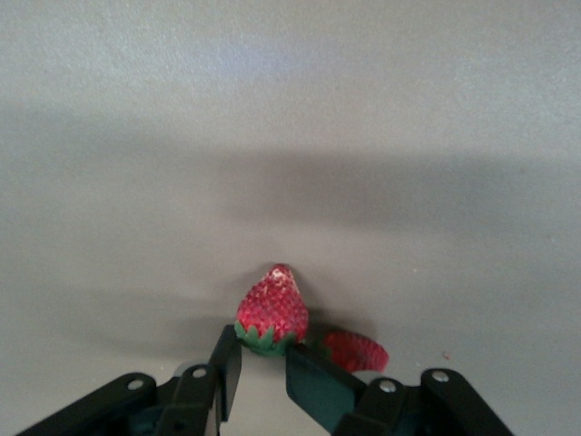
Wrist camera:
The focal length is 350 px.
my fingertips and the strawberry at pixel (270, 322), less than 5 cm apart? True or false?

true

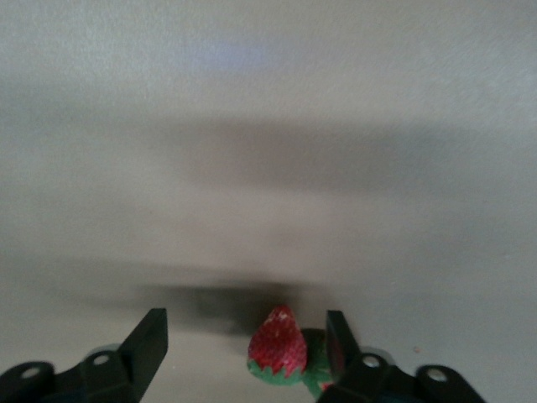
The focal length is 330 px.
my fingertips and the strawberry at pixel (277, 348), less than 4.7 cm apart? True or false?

true

